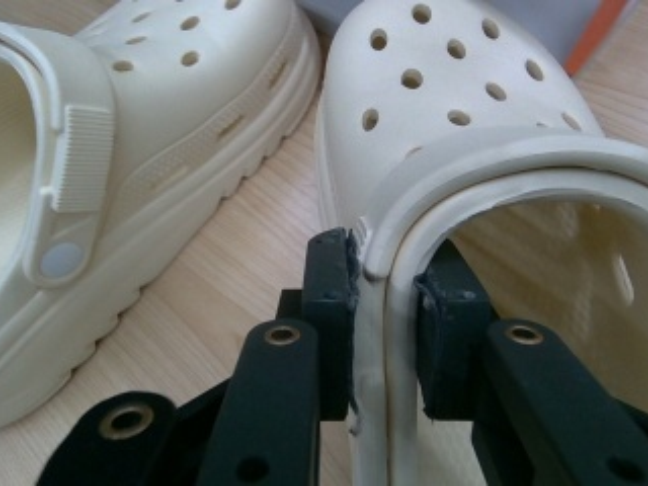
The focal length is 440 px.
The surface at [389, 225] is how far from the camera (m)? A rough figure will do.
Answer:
0.09 m
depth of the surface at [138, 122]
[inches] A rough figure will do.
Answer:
7 in
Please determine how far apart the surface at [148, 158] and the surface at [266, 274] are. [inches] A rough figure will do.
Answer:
3 in
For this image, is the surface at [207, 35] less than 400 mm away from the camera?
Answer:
Yes
